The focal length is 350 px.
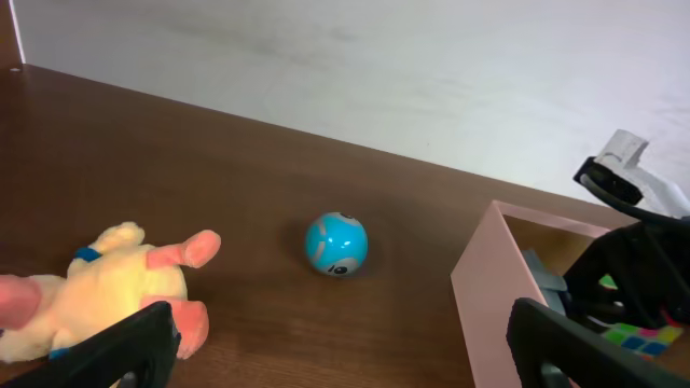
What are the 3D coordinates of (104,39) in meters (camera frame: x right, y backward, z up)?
(-0.390, -0.556, 0.250)

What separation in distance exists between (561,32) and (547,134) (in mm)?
162

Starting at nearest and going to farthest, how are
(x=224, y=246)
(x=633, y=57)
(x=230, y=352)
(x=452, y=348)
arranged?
1. (x=230, y=352)
2. (x=452, y=348)
3. (x=224, y=246)
4. (x=633, y=57)

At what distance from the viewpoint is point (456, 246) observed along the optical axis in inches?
17.18

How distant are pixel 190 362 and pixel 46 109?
45.2 cm

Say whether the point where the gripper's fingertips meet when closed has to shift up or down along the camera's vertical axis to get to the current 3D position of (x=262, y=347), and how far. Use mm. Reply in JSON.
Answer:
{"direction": "down", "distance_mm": 82}

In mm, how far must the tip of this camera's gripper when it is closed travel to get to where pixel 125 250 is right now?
192

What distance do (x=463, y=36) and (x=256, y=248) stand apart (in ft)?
1.422

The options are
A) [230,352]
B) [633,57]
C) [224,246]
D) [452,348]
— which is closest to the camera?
[230,352]

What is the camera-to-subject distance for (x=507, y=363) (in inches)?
9.69

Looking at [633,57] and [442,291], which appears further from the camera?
[633,57]

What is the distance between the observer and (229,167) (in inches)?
18.21

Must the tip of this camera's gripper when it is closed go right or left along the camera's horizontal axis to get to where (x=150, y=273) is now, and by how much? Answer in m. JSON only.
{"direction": "left", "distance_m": 0.120}

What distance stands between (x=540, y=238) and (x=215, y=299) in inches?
12.11

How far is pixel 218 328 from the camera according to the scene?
0.268 m

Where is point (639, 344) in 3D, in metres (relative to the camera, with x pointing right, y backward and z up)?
(0.273, -0.322, -0.139)

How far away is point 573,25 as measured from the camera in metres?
0.511

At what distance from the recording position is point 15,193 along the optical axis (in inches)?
13.18

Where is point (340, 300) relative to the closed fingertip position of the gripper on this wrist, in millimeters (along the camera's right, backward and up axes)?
(-5, -225, -62)

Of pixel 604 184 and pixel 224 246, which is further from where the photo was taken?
pixel 224 246

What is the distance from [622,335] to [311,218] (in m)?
0.326

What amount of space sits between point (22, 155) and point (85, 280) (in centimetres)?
28.2

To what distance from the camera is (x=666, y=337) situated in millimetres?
310

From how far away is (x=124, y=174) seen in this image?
15.69 inches

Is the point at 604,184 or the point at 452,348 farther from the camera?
the point at 452,348

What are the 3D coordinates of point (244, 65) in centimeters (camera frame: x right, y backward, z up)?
(-16.6, -56.5, 21.0)

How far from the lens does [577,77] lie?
1.800 feet
